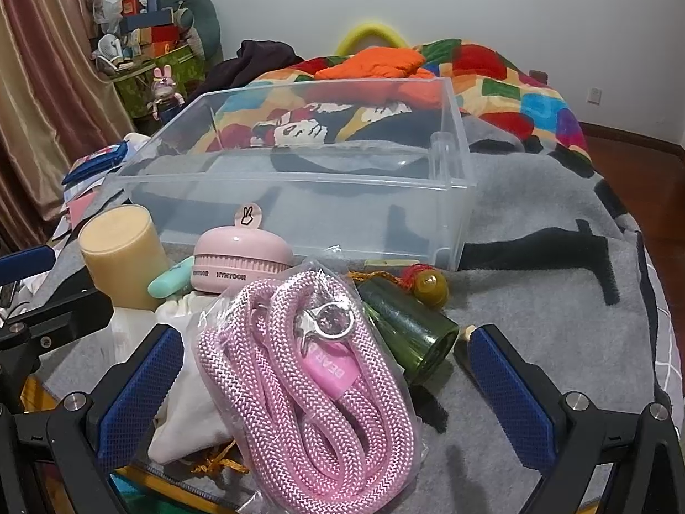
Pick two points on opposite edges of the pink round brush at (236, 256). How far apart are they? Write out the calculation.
Actual size ~ 5.5 cm
Edge pixels: (192, 287), (271, 233)
Apparent size = sqrt((271 - 192)**2 + (287 - 233)**2) = 96 px
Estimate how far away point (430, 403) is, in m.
0.159
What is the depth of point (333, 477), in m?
0.117
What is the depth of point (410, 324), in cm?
15.0
